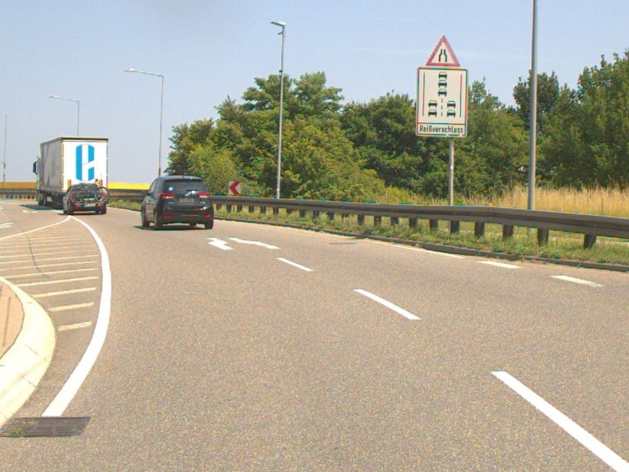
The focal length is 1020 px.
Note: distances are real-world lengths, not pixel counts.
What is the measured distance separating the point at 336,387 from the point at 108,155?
52928 millimetres

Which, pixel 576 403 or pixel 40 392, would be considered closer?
pixel 576 403

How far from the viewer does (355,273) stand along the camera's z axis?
1577cm

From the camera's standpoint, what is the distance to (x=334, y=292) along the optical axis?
13.3 m

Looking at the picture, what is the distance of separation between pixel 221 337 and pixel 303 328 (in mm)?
914

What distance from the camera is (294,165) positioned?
187 ft

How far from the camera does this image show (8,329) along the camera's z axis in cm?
937

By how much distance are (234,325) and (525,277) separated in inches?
225

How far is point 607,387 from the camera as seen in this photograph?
727 cm

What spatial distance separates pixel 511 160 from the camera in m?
75.4

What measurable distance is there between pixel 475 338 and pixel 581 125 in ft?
206

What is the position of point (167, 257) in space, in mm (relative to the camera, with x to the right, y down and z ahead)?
(-2765, 377, 19501)

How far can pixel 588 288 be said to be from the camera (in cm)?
1318

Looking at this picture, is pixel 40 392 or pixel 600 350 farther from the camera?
pixel 600 350

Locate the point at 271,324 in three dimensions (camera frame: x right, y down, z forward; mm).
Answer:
(-431, 859, 10539)

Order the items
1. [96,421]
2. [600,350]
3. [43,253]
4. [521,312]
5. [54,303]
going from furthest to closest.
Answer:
1. [43,253]
2. [54,303]
3. [521,312]
4. [600,350]
5. [96,421]

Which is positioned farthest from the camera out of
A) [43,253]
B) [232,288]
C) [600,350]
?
[43,253]

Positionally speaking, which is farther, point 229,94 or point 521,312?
point 229,94

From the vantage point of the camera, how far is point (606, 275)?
1473cm

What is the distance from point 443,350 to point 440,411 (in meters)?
2.27

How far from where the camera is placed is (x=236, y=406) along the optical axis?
271 inches

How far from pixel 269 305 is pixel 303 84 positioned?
58880 millimetres

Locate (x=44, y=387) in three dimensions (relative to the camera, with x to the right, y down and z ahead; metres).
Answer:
(-1.98, 1.05, 7.68)
